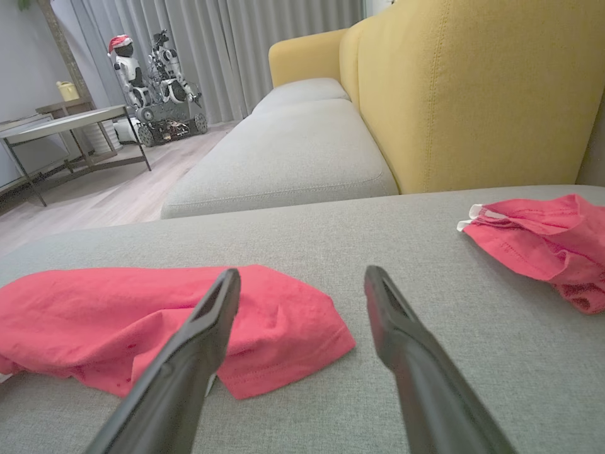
Prompt: Depth reading at pixel (235, 82)? Answer in cm. A rough figure will do.
Response: 369 cm

Prompt: What's the range from the camera to pixel (508, 140)? Answer in cm. A rough figure will do.
Response: 55 cm

Prompt: Give me the range from the camera to pixel (320, 82). Answer in cm. A rough figure will do.
Response: 240 cm

